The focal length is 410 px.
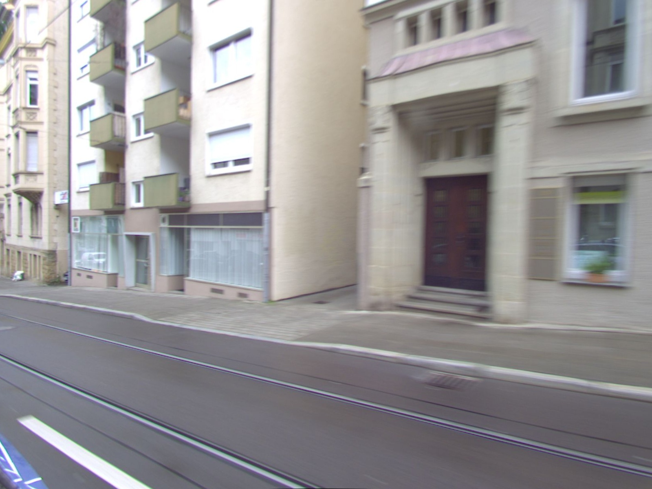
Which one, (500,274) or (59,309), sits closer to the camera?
(500,274)

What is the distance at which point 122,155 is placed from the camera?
1814cm

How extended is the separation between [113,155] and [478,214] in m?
16.0

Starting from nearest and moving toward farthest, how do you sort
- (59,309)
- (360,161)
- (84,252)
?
(59,309), (360,161), (84,252)

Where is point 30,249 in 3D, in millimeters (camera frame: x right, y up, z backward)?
(-18541, -302, -25309)

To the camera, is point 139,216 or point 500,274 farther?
point 139,216

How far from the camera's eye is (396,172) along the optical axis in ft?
28.3

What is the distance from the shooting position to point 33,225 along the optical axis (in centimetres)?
2491

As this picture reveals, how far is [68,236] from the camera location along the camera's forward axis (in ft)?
65.3

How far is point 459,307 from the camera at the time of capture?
320 inches

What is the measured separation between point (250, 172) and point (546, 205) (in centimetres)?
762

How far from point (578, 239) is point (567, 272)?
27.3 inches

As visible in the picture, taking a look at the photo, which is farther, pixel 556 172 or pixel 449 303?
pixel 449 303

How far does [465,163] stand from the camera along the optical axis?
838 cm

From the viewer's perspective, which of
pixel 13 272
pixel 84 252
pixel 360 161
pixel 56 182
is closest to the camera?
pixel 360 161

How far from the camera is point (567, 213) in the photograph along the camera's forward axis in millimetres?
6781

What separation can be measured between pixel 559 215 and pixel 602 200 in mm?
885

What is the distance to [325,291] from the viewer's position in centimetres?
1278

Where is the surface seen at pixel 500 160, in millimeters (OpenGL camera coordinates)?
(3275, 1536, -7681)

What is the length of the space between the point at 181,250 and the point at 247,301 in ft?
16.1

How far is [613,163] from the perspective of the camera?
20.9 feet

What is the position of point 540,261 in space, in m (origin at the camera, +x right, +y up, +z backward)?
(3.67, -0.27, -6.99)

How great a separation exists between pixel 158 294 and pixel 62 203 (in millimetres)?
11981
